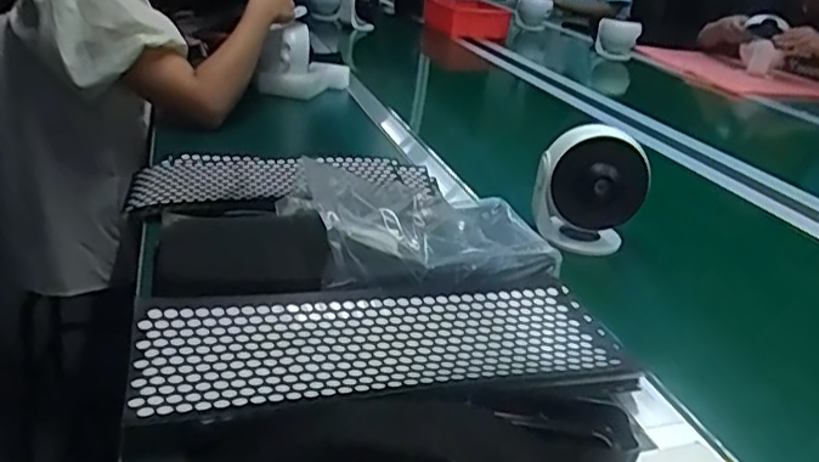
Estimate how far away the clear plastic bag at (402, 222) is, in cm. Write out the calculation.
Opposite edges: (277, 211), (560, 270)
Actual span ~ 29.4 cm
Span in the image = sqrt((560 - 277)**2 + (270 - 211)**2) = 289 px
Focal length ~ 680 px
Depth = focal length * actual span / span in the image = 680 * 29.4 / 289 = 69.2 cm
